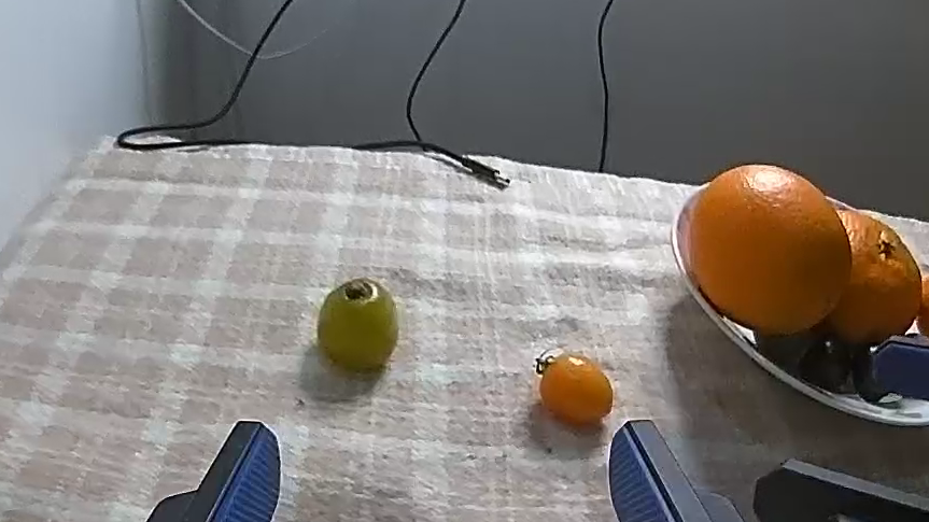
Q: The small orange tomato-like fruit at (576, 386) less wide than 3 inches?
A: Yes
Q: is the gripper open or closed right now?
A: it's open
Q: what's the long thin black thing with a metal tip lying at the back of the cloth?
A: a cable with a plug
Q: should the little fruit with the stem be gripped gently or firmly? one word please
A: gently
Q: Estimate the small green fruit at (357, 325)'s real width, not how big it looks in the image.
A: Roughly 1.2 inches.
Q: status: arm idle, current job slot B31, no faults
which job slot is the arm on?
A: slot B31
